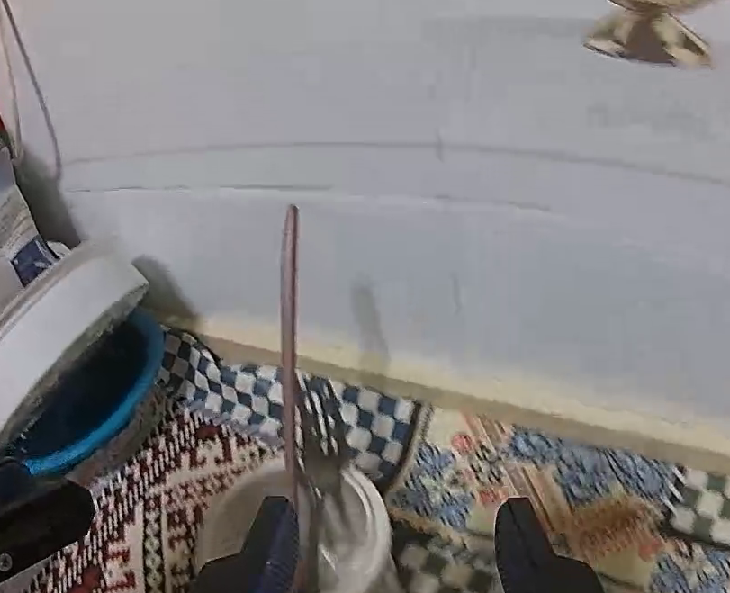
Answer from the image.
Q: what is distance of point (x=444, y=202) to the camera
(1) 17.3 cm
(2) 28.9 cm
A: (2)
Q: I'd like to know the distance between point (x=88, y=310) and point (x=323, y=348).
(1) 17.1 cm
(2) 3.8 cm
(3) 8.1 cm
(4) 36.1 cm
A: (1)
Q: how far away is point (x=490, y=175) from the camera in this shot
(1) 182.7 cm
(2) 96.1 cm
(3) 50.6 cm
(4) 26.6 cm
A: (4)
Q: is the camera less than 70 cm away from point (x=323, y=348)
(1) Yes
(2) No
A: (1)
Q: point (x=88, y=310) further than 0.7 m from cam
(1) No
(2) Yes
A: (1)
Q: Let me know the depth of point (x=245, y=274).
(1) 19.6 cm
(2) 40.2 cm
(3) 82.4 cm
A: (2)
